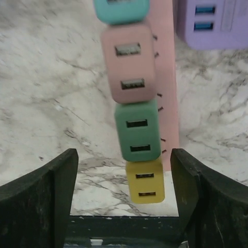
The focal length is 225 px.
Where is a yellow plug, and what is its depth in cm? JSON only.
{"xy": [145, 182], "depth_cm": 15.6}
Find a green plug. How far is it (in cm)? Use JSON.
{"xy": [138, 132], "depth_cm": 13.4}
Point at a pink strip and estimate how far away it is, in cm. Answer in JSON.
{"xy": [168, 77], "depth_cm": 16.3}
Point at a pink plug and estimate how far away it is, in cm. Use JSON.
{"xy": [127, 64], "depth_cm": 11.4}
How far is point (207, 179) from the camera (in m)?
0.091
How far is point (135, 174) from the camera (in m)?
0.152
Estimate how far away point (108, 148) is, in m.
0.231
